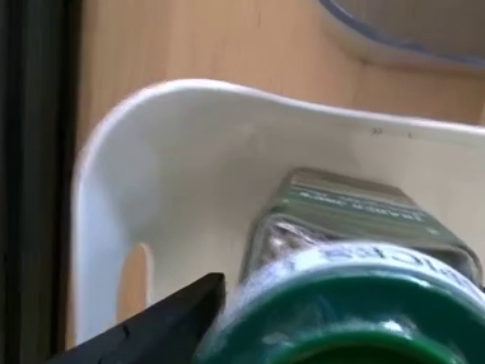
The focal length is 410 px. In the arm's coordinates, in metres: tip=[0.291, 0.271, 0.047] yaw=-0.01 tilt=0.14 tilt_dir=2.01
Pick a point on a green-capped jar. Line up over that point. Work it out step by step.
Green-capped jar: pixel (364, 358)
Spot straight below the gripper: (330, 292)
Offset right in the picture ≈ 0.003 m
Offset up in the picture ≈ 0.011 m, ignoring height (the point only appears below the landing spot because of the viewpoint)
Picture right, in the arm's axes = (cos(yaw), sin(yaw)) = (cos(-0.01), sin(-0.01)) = (1.000, -0.010)
Picture up, in the arm's axes = (-sin(yaw), cos(yaw)) = (0.010, 1.000)
Move = offset right · picture right + offset up · picture up = 0.003 · (1.000, -0.010) + 0.011 · (0.010, 1.000) = (0.003, 0.011) m
Goal = tip + move = (0.291, 0.271) + (0.003, 0.011) = (0.294, 0.282) m
Length of the move = √(0.003² + 0.011²) = 0.011 m
Lined up before moving (within 0.02 m)? 0.011 < 0.02, so yes
